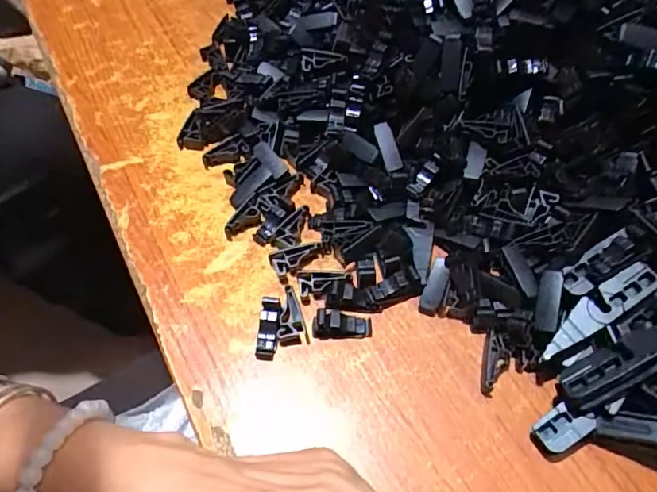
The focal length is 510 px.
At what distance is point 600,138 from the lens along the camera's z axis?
269 millimetres

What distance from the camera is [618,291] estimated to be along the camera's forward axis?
242mm

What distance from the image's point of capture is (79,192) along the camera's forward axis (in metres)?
0.489

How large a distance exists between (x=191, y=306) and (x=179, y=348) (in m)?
0.024

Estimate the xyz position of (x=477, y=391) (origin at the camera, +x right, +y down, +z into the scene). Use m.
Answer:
(0.073, 0.072, 0.253)

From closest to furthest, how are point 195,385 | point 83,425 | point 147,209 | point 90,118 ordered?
point 83,425
point 195,385
point 147,209
point 90,118

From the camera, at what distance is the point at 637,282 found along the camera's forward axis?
0.242 meters

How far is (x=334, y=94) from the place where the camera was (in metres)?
0.318

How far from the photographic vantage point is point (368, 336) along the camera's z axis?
26.7 cm

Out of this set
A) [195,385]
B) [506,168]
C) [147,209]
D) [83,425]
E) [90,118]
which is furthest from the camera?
[90,118]

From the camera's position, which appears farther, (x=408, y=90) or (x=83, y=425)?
(x=408, y=90)

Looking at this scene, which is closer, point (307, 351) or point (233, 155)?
point (307, 351)

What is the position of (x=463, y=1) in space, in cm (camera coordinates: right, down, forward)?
(7.9, -14.3, 30.0)

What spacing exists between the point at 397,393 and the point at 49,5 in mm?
420

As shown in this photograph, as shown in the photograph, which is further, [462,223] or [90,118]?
[90,118]

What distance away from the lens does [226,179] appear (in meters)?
0.320

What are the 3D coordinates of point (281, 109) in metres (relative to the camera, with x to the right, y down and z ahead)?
(-0.030, -0.087, 0.329)

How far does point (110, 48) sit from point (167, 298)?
8.75 inches

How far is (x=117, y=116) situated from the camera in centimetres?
35.1

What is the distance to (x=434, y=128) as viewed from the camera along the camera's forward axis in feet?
1.003

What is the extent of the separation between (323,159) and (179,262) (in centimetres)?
10.7

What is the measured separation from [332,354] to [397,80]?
0.166 metres

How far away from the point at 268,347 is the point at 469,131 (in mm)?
164
